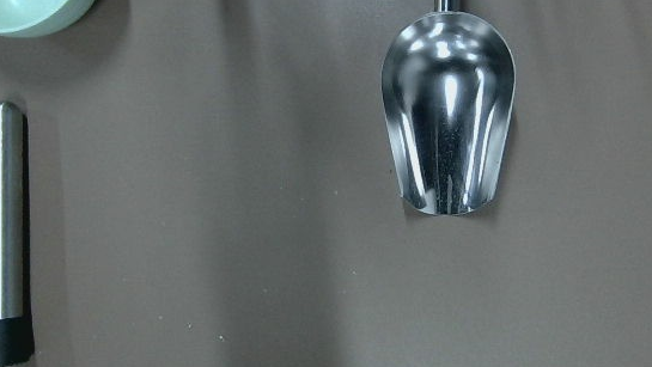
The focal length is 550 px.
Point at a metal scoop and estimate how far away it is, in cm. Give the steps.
Position in the image: (449, 65)
Endpoints: (390, 49), (507, 49)
Apparent span = 507 - 390 = 117 px
Physical span: about 8.4 cm
Distance = focal length * physical span / apparent span = 550 * 8.4 / 117 = 39.5 cm
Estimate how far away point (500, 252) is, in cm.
41.8
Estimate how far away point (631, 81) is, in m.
0.43
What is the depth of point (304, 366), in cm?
41.9
